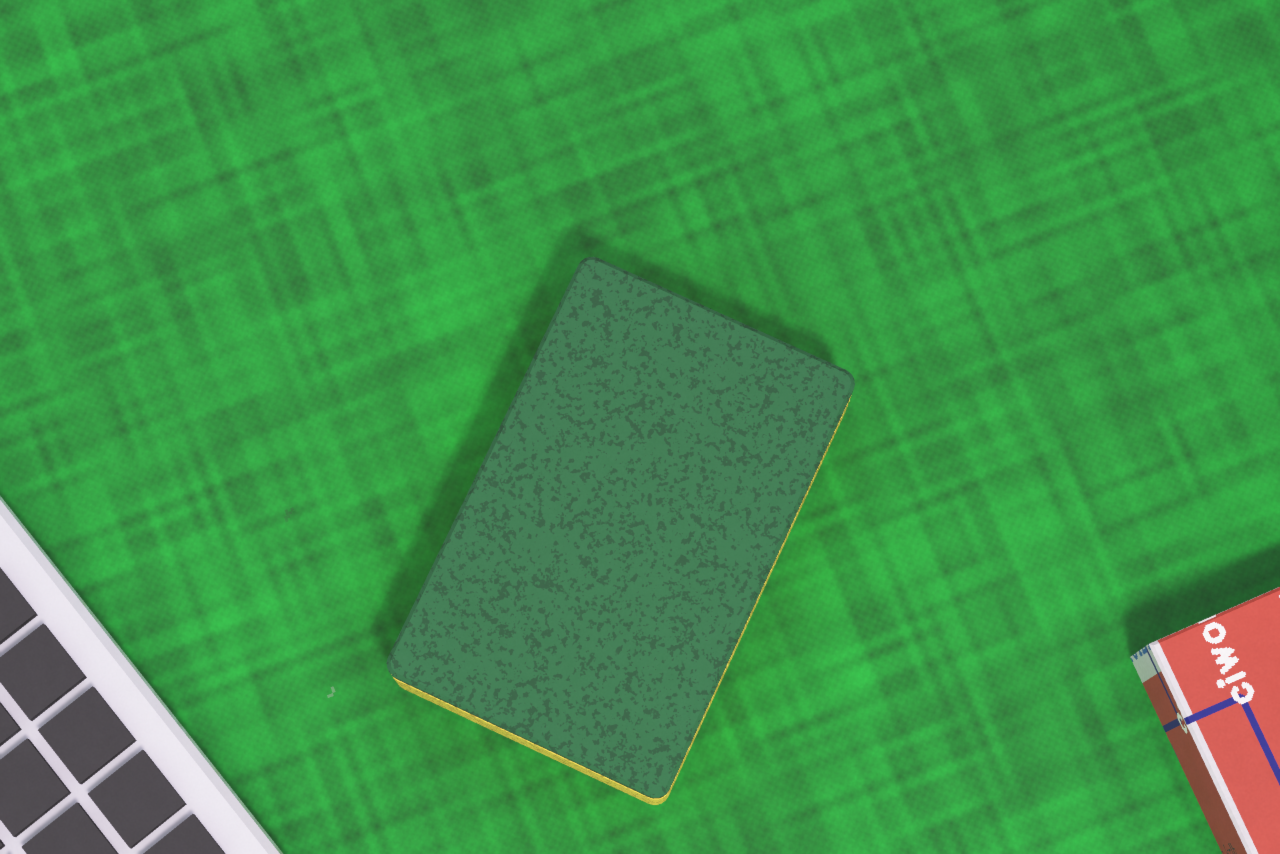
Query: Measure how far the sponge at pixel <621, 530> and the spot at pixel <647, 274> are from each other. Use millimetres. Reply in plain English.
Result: Straight-line distance, the sponge at pixel <621, 530> to the spot at pixel <647, 274>: 74 millimeters.
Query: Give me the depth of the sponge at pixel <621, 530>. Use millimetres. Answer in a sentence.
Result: Looking through the camera, the sponge at pixel <621, 530> is about 653 millimeters away.
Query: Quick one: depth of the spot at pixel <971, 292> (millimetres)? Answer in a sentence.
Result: The spot at pixel <971, 292> lies at roughly 693 millimeters from the camera.
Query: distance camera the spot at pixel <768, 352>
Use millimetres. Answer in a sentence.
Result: Relative to the camera, the spot at pixel <768, 352> sits at a depth of 662 millimeters.
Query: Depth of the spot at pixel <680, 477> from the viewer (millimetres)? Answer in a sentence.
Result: From the lens, the spot at pixel <680, 477> is about 656 millimeters away.
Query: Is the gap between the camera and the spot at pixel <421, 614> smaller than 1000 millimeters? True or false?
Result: true
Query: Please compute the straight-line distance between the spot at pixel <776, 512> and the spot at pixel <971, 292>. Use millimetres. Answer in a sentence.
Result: Measured point to point, the spot at pixel <776, 512> and the spot at pixel <971, 292> are 82 millimeters apart.
